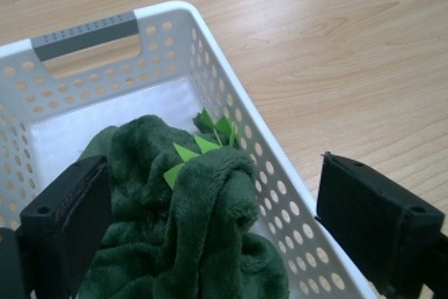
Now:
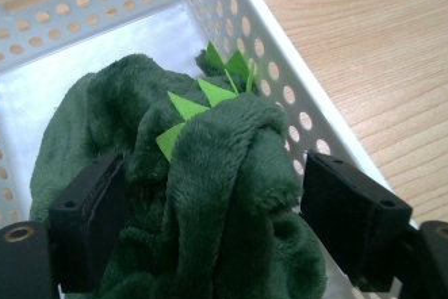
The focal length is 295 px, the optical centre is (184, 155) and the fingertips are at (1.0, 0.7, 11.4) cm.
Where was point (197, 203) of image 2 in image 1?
[190, 214]
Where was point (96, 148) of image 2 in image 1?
[115, 181]
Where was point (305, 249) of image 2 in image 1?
[272, 267]
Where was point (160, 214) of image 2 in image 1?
[162, 230]
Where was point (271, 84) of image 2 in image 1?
[247, 141]
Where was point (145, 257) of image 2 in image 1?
[148, 265]
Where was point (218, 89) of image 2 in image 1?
[208, 143]
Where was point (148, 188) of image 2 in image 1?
[154, 211]
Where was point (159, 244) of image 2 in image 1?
[160, 253]
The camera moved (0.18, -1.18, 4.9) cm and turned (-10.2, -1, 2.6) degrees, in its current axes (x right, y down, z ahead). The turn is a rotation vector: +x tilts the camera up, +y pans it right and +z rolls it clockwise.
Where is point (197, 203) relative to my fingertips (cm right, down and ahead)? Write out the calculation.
In image 1: (190, 214)
Lens distortion: small
Without the rotation = (190, 214) rotated by (10.2, 1, -2.6) degrees = (196, 160)
Disparity in y = 160 - 203 = -43 px
Pixels from centre = 160 - 155 = 5 px
Depth = (focal length · move down - pixels from centre · move ahead) / disparity = (295 · (-1.18) - 5 · 4.9) / (-43) = (-348.1 - 24.5) / (-43) = -372.6 / (-43) = 8.7 cm
Right of the camera = (x - centre x) · depth / focal length = (197 - 184) · 8.7 / 295 = 0.4 cm
Down from the camera = (y - centre y) · depth / focal length = (203 - 155) · 8.7 / 295 = 1.4 cm
From the fingertips = (right, down, depth) - fingertips = (0.4, 1.4, 8.7) - (1.0, 0.7, 11.4) = (-0.6, 0.7, -2.7) cm
Is that point where the fingertips would close? maybe
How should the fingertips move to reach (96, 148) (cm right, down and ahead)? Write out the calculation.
In image 1: (115, 181)
Lens distortion: small
Without the rotation = (115, 181) rotated by (10.2, 1, -2.6) degrees = (121, 131)
Disparity in x = 121 - 96 = 25 px
Pixels from centre = 121 - 184 = -63 px
Depth = (focal length · move right - pixels from centre · move ahead) / disparity = (295 · 0.18 - (-63) · 4.9) / 25 = (53.1 - (-308.7)) / 25 = 361.8 / 25 = 14.5 cm
Right of the camera = (x - centre x) · depth / focal length = (96 - 184) · 14.5 / 295 = -4.3 cm
Down from the camera = (y - centre y) · depth / focal length = (148 - 155) · 14.5 / 295 = -0.3 cm
From the fingertips = (right, down, depth) - fingertips = (-4.3, -0.3, 14.5) - (1.0, 0.7, 11.4) = (-5.3, -1.0, 3.1) cm
Is that point where the fingertips would close? no
